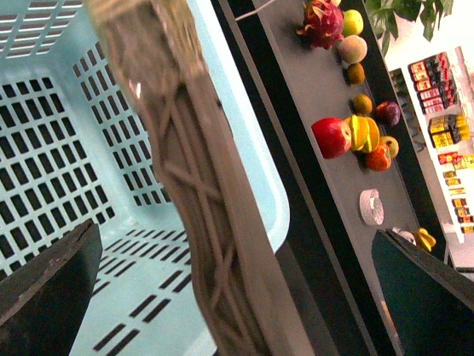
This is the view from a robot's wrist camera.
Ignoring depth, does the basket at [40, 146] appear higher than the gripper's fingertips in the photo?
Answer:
Yes.
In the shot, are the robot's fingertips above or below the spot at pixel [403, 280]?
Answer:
Above.
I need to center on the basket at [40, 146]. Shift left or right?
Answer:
Left.
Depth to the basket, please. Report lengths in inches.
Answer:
Approximately 14 inches.
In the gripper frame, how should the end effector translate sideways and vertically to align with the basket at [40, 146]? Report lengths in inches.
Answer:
7 inches left; 3 inches down.
